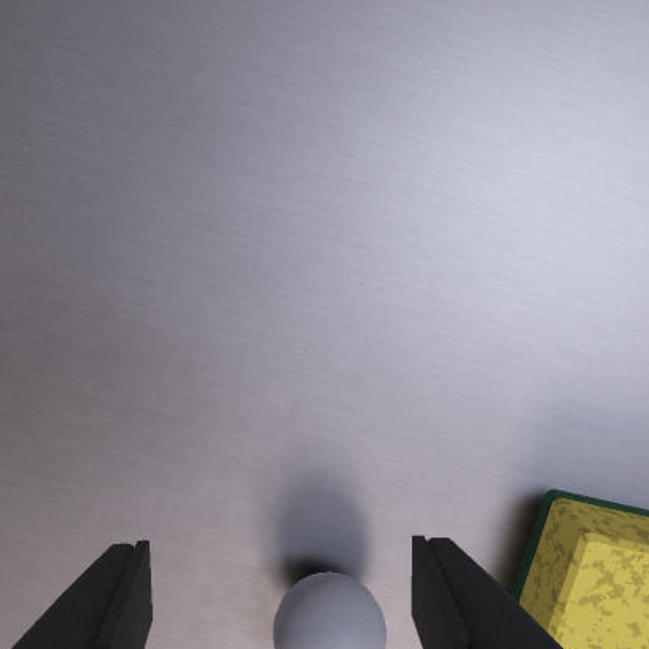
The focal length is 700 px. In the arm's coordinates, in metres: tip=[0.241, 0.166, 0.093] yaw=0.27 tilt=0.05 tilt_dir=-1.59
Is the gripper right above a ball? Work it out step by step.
Ball: at (330, 632)
Spot straight below the gripper: (283, 383)
Gap right in the picture ≈ 0.014 m
Gap up in the picture ≈ -0.073 m
Picture right, in the arm's axes = (cos(yaw), sin(yaw)) = (cos(0.27), sin(0.27)) = (0.964, 0.267)
Picture up, in the arm's axes = (-sin(yaw), cos(yaw)) = (-0.267, 0.964)
Move = gap right · picture right + gap up · picture up = 0.014 · (0.964, 0.267) + (-0.073) · (-0.267, 0.964) = (0.033, -0.067) m
Target = tip + move = (0.241, 0.166) + (0.033, -0.067) = (0.274, 0.099) m
Length of the move = √(0.033² + (-0.067)²) = 0.075 m
Lined up (within 0.02 m)? 0.075 ≥ 0.02, so no
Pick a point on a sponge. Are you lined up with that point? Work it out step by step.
Sponge: at (638, 592)
Spot straight below the gripper: (283, 383)
Gap right in the picture ≈ 0.115 m
Gap up in the picture ≈ -0.062 m
Picture right, in the arm's axes = (cos(yaw), sin(yaw)) = (cos(0.27), sin(0.27)) = (0.964, 0.267)
Picture up, in the arm's axes = (-sin(yaw), cos(yaw)) = (-0.267, 0.964)
Move = gap right · picture right + gap up · picture up = 0.115 · (0.964, 0.267) + (-0.062) · (-0.267, 0.964) = (0.127, -0.029) m
Target = tip + move = (0.241, 0.166) + (0.127, -0.029) = (0.368, 0.137) m
Length of the move = √(0.127² + (-0.029)²) = 0.130 m
Lined up (within 0.02 m)? 0.130 ≥ 0.02, so no
